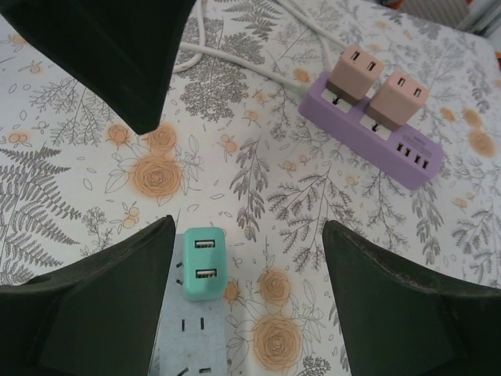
Q: Sweeping your eyes right to left across the picture, which one do you see second, the grey-blue socket strip @ x=191, y=344 or the purple strip @ x=406, y=149? Format: JSON
A: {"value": "the grey-blue socket strip"}
Q: If a sonar at the camera pinged, whose echo would come back first, the purple strip @ x=406, y=149 or the teal plug @ x=200, y=265? Format: JSON
A: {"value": "the teal plug"}
Q: If they were exactly equal in size, which would fill less of the frame: the grey-blue socket strip @ x=191, y=344 or the purple strip @ x=406, y=149? Format: JSON
A: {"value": "the purple strip"}
Q: In standard pixel coordinates, does the grey-blue socket strip @ x=191, y=344 have a smaller x-coordinate than the purple strip @ x=406, y=149? Format: JSON
A: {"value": "yes"}
Q: Sliding a ruler held flat across the picture from its top edge downward, which of the purple strip @ x=406, y=149 or the teal plug @ x=200, y=265 does the ruler reach first? Format: JSON
A: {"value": "the purple strip"}
